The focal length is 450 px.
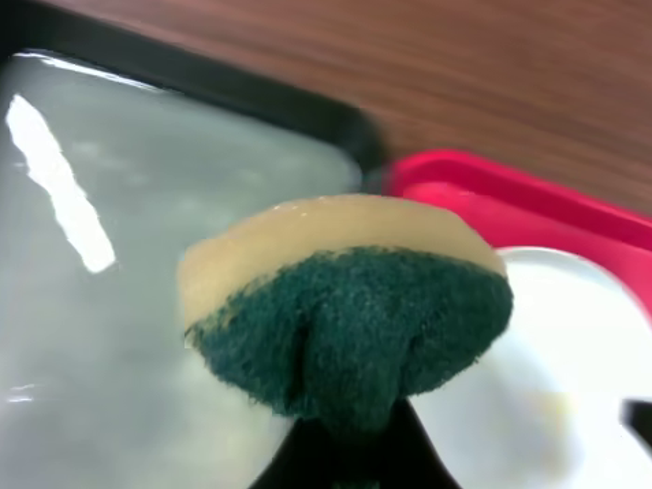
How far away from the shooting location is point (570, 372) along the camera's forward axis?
9.73 inches

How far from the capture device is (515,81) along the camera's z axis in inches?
9.96

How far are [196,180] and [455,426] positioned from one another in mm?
188

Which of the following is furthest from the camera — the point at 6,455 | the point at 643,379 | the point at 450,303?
the point at 643,379

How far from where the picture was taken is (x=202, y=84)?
0.727ft

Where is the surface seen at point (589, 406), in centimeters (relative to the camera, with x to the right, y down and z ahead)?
(15.6, 9.6, 24.8)

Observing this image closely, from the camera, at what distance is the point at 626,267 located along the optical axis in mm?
258

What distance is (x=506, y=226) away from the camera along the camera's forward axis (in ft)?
0.807

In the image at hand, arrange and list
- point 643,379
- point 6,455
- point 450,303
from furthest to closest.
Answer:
point 643,379
point 6,455
point 450,303

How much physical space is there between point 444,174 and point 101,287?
0.179 m

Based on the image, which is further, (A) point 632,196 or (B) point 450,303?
(A) point 632,196

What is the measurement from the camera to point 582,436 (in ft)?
0.811

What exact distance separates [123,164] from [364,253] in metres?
0.183

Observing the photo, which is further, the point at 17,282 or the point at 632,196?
the point at 632,196

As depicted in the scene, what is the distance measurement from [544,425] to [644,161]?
0.576 feet

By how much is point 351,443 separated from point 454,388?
0.182 metres

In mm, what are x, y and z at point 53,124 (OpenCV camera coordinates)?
(-124, -55, 213)

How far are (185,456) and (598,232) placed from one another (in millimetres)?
258

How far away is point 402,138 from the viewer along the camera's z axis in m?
0.241

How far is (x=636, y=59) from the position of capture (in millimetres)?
266

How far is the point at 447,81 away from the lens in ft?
0.809

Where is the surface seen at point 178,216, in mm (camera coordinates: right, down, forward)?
(-70, -14, 219)
